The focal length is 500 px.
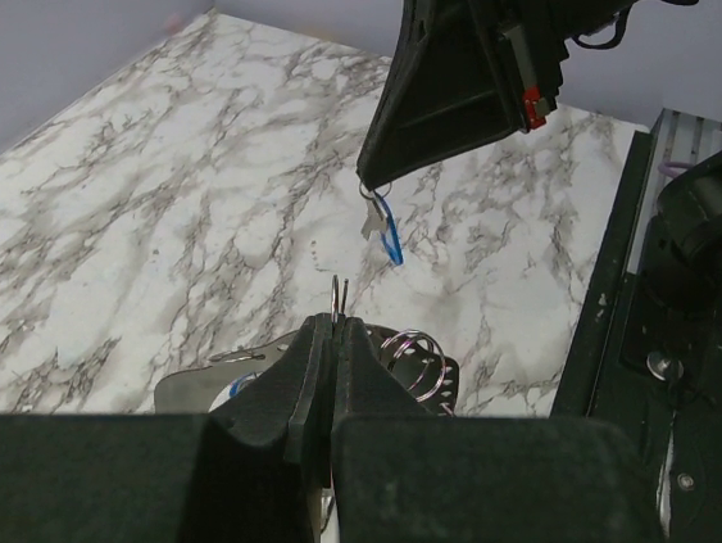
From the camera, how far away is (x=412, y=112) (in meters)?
0.24

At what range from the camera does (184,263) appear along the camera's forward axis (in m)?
0.52

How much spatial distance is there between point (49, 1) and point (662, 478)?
2.773 ft

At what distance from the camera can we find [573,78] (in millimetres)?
687

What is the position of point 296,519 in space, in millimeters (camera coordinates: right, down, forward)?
(-9, 35, 71)

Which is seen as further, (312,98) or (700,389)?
(312,98)

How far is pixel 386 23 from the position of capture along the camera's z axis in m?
0.76

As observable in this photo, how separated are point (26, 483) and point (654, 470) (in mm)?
466

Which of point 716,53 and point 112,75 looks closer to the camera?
point 716,53

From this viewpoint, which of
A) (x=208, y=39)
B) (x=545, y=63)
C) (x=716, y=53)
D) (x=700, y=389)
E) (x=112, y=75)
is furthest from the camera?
(x=208, y=39)

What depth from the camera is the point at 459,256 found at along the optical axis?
52.7cm

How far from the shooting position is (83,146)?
2.096 feet

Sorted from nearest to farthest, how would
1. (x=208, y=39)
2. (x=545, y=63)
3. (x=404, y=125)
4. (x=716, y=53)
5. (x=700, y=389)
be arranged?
(x=545, y=63), (x=404, y=125), (x=700, y=389), (x=716, y=53), (x=208, y=39)

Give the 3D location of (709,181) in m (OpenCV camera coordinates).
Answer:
(0.273, -0.070, 0.389)

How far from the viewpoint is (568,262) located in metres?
0.52

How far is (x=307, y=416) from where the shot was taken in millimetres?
80

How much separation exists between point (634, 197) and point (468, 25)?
0.45 metres

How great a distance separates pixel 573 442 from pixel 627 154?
0.69m

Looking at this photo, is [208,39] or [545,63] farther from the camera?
[208,39]

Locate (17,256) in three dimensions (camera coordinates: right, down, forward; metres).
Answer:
(-0.368, -0.016, 0.531)

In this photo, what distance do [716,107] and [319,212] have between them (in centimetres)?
52.3

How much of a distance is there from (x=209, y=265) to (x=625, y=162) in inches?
19.99

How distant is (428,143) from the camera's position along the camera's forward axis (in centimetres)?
25.6
